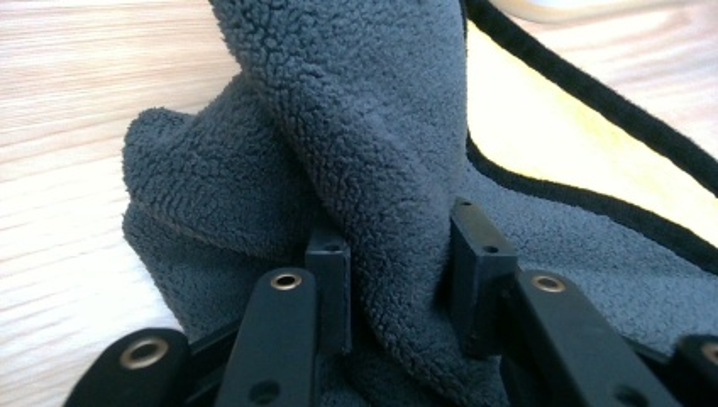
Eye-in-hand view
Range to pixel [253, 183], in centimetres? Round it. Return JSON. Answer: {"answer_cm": 9}
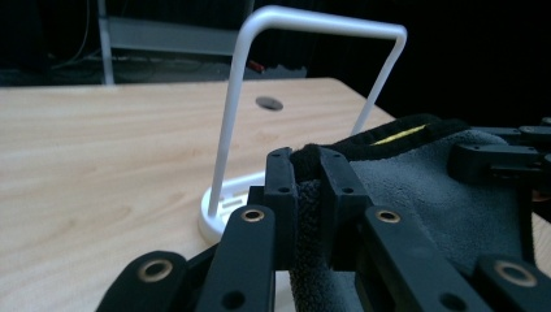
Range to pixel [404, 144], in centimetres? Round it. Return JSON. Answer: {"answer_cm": 16}
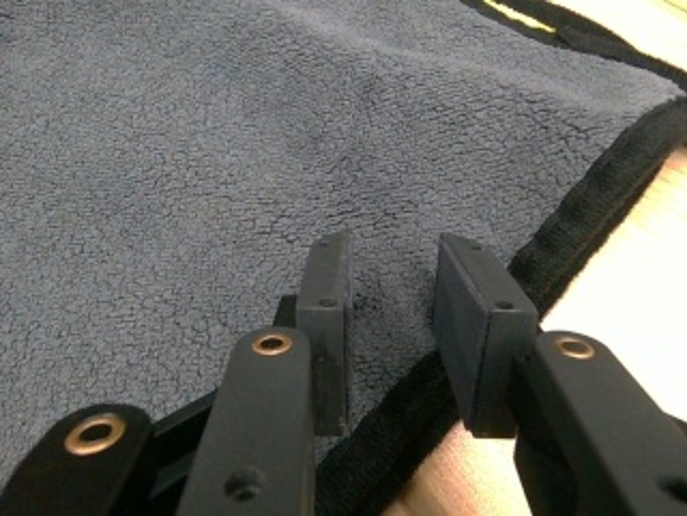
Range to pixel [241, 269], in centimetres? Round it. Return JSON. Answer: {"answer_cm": 11}
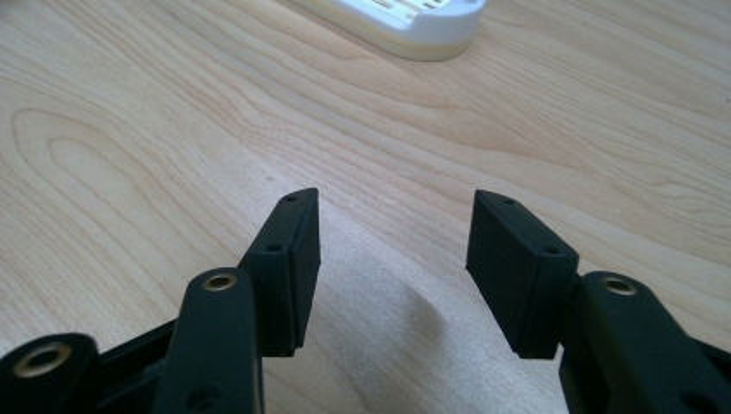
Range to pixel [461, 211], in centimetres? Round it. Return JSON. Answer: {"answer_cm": 14}
